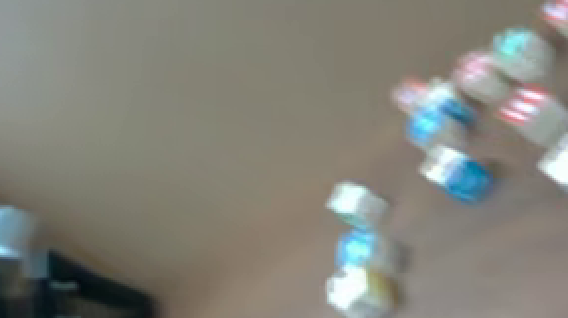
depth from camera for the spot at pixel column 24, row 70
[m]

Depth: 0.831 m.

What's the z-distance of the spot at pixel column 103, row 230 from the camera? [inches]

41.4 in from the camera.

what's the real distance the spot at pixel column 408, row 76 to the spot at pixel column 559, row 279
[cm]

Just about 33.6 cm.

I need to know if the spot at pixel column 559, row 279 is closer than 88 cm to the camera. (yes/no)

Yes.

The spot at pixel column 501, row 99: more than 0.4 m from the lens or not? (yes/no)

Yes.

